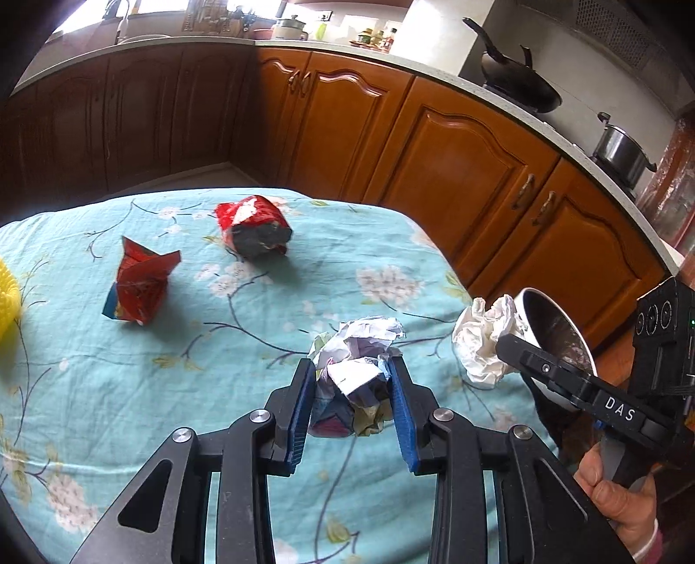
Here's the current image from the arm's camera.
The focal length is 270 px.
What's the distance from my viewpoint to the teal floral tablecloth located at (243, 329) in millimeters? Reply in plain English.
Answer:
It's about 195 mm away.
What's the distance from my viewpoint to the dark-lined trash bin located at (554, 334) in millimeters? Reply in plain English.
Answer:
It's about 375 mm away.
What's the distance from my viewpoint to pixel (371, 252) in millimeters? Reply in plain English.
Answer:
It's about 312 mm away.
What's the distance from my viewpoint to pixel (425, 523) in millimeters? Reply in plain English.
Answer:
It's about 131 mm away.
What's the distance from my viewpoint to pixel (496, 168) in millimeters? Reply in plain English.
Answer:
It's about 571 mm away.
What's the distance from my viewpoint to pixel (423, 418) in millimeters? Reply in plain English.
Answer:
It's about 78 mm away.
